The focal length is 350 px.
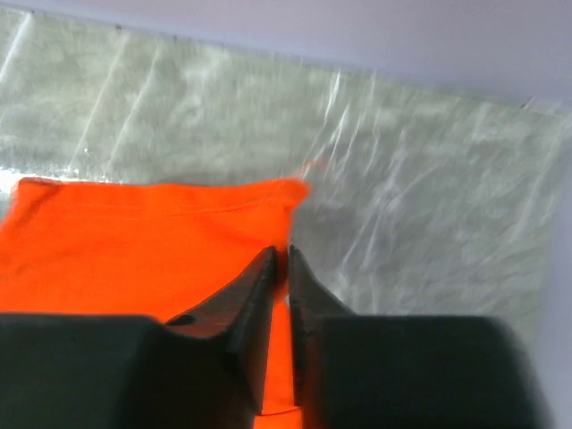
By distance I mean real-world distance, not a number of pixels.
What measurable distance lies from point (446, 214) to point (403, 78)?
89mm

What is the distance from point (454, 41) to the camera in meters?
0.21

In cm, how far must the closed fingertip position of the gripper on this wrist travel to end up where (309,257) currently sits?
6.2

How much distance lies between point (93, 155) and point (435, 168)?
0.20 metres

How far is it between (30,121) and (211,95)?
0.09 metres

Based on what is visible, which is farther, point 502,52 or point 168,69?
point 502,52

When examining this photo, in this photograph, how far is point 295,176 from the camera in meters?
0.20

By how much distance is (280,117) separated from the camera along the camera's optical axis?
0.651 ft

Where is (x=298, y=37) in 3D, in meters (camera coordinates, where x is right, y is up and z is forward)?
(0.003, 0.097, 0.192)

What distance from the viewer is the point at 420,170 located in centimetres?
21.7

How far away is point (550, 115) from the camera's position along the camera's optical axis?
0.754ft

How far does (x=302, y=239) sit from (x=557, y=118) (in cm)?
18.9

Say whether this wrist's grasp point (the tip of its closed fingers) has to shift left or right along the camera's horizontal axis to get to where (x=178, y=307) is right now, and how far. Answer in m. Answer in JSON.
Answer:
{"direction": "left", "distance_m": 0.057}

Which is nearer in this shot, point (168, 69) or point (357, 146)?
point (168, 69)

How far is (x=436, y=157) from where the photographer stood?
218 mm

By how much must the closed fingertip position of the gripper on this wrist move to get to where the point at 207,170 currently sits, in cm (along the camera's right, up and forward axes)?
(-4.2, 4.2, 4.5)

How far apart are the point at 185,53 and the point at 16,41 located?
3.17 inches

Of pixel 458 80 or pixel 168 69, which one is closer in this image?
pixel 168 69

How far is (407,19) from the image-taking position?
20.6 centimetres

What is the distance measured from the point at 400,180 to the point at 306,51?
0.09 metres

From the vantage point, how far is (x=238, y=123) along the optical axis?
0.20m

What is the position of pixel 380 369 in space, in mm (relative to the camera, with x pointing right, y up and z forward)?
(8, -14, 31)

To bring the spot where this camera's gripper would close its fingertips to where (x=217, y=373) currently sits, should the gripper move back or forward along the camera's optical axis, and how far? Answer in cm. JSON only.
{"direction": "back", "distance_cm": 9.8}

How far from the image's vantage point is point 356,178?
210mm

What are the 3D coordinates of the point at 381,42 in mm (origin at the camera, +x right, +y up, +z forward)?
(51, 99, 203)
